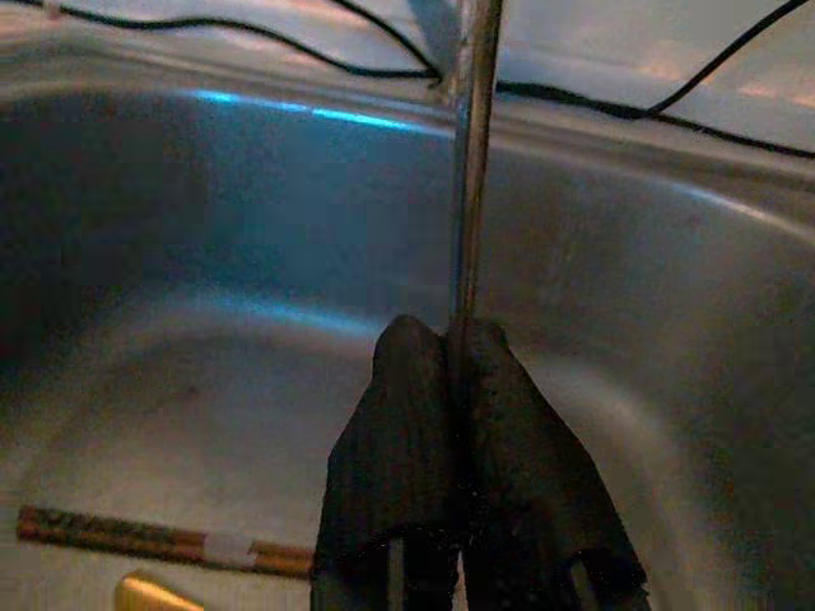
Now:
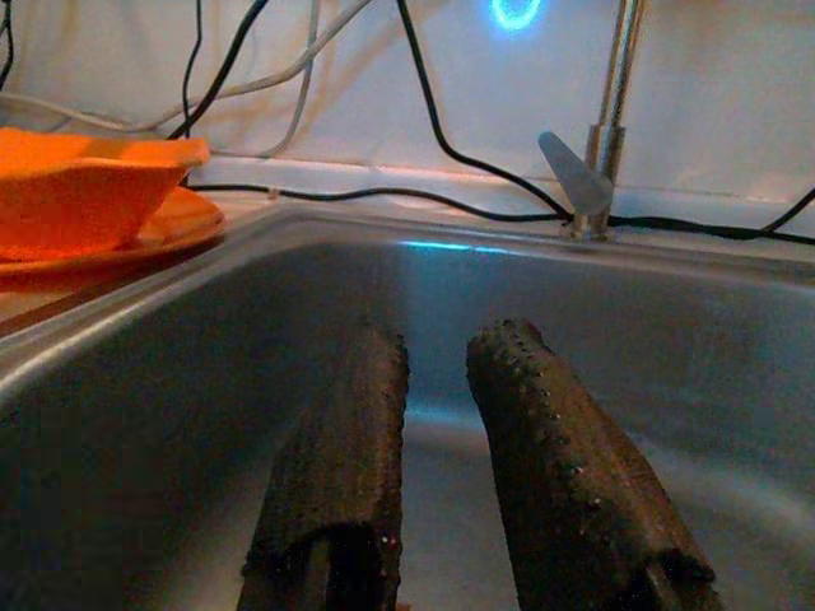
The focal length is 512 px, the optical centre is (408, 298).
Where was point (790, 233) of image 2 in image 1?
[676, 116]
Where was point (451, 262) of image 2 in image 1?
[282, 126]
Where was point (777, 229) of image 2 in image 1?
[663, 111]
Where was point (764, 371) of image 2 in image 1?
[624, 271]
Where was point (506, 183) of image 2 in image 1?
[364, 24]
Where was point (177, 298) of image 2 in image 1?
out of view
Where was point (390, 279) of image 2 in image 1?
[203, 144]
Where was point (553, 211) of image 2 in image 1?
[420, 67]
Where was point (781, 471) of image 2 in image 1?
[624, 372]
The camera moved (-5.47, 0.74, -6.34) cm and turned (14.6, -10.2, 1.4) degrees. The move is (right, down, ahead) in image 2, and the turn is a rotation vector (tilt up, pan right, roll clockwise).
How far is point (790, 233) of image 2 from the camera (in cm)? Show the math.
Same point in image 1: (676, 116)
Lens distortion: small
Without the rotation = (676, 116) rotated by (-14.6, 10.2, -1.4) degrees = (781, 234)
Shift in x = 781 − 790 = -9 px, too small to triangulate
Depth by eye ≈ 42.8 cm
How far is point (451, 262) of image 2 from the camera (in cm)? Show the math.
Same point in image 1: (282, 126)
Lens distortion: small
Without the rotation = (282, 126) rotated by (-14.6, 10.2, -1.4) degrees = (377, 267)
Shift in x = 377 − 451 = -74 px
Pixels from centre = 377 − 408 = -31 px
Depth = (focal length × move right − pixels from centre × move ahead) ÷ shift = (512 × (-5.47) − (-31) × (-6.34)) ÷ (-74) = (-2800.64 − 196.54) ÷ (-74) = -2997.18 ÷ (-74) = 40.5 cm
